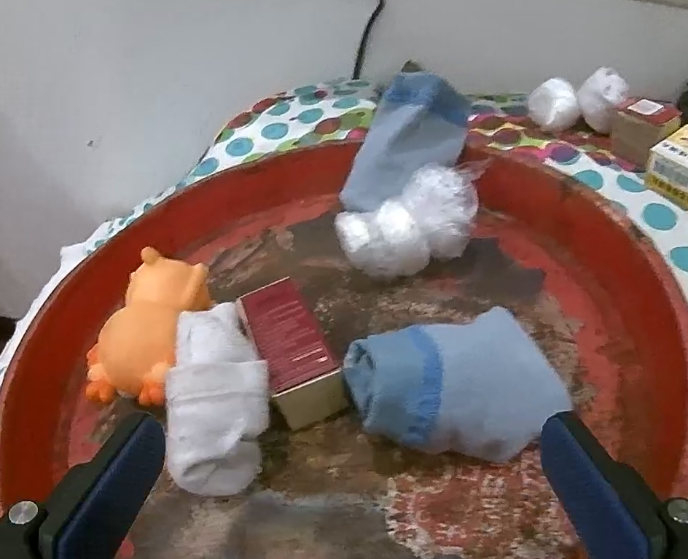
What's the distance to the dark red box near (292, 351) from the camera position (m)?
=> ~0.178m
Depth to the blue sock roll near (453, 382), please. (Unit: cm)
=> ~13.8cm
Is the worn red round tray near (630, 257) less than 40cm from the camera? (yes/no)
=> yes
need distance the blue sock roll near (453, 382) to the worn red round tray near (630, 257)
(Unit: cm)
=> ~11.5cm
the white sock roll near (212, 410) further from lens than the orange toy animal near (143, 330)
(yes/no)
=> no
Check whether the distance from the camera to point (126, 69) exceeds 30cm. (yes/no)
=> yes
